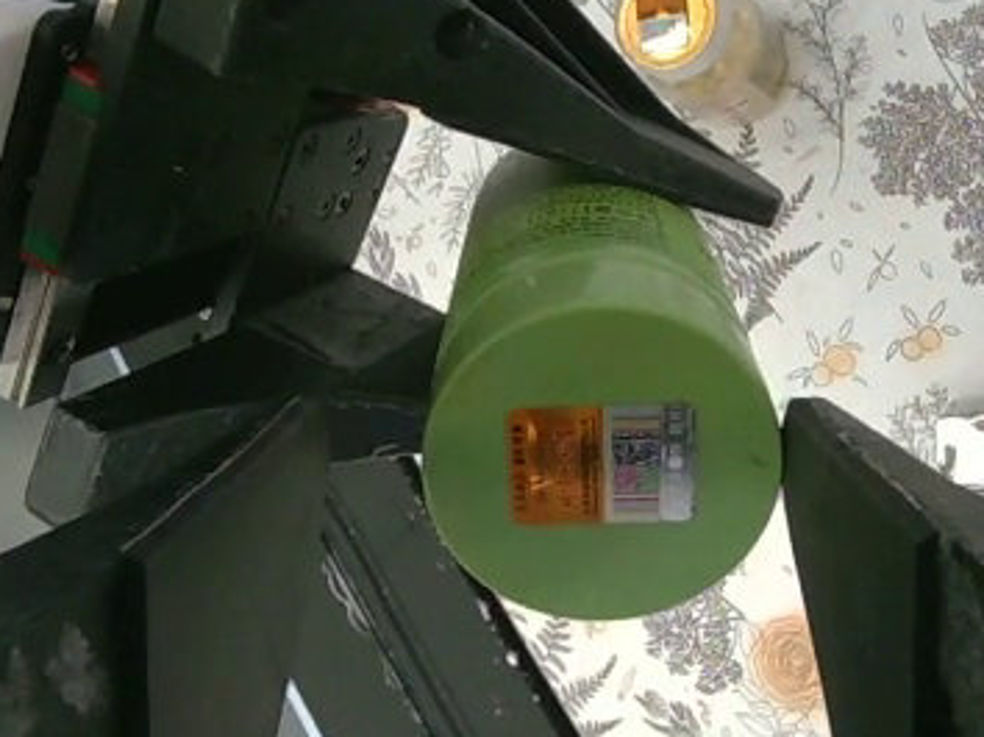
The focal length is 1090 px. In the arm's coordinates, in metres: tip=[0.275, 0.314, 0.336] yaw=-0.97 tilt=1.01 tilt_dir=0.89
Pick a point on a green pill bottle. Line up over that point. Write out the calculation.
Green pill bottle: at (599, 435)
Spot straight below the gripper: (545, 428)
Gap right in the image ≈ 0.008 m
Gap up in the image ≈ -0.001 m
Image right, in the arm's axes = (cos(yaw), sin(yaw)) = (cos(-0.97), sin(-0.97)) = (0.565, -0.825)
Image up, in the arm's axes = (-sin(yaw), cos(yaw)) = (0.825, 0.565)
Move = gap right × image right + gap up × image up = 0.008 × (0.565, -0.825) + (-0.001) × (0.825, 0.565) = (0.004, -0.007) m
Goal = tip + move = (0.275, 0.314) + (0.004, -0.007) = (0.279, 0.307) m
Distance to move = √(0.004² + (-0.007)²) = 0.008 m
Lined up to begin with (within 0.02 m)? 0.008 < 0.02, so yes
